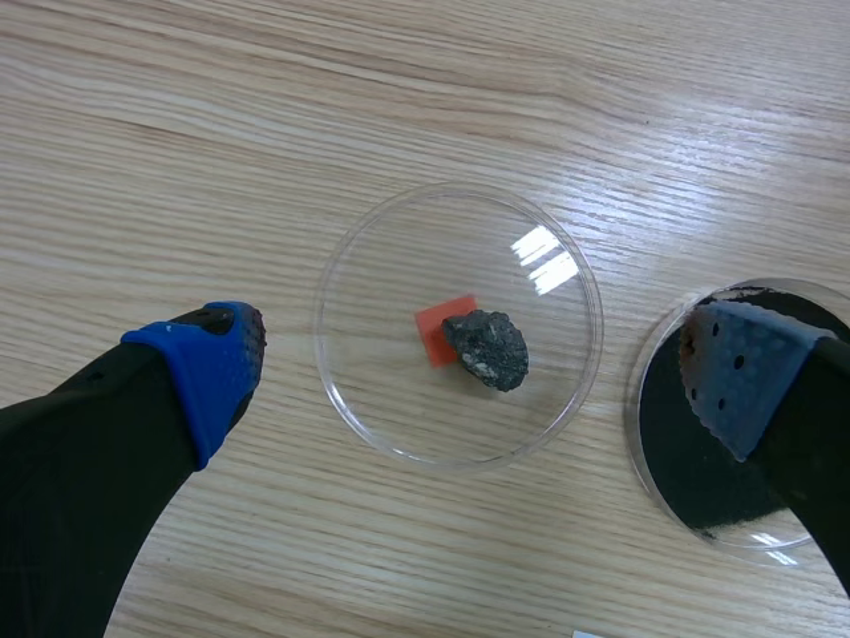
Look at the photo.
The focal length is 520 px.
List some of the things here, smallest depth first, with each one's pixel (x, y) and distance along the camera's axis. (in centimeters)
- dark gray rock: [489, 346]; 16.2 cm
- black powder: [701, 483]; 17.2 cm
- clear petri dish: [770, 534]; 17.4 cm
- red paper square: [429, 322]; 17.9 cm
- clear petri dish: [423, 247]; 18.2 cm

